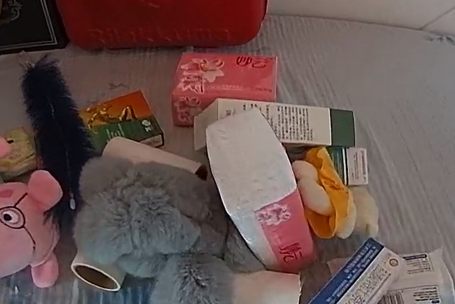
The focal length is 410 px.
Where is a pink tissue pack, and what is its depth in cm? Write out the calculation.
Location: (205, 79)
Opposite edges: (171, 89), (276, 89)
Span in pixels = 276 - 171 = 105 px
Actual span ≈ 11.6 cm
Distance = focal length * actual span / span in pixels = 410 * 11.6 / 105 = 45.3 cm
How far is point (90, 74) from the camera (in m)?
0.558
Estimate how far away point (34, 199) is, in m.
0.334
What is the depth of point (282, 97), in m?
0.510
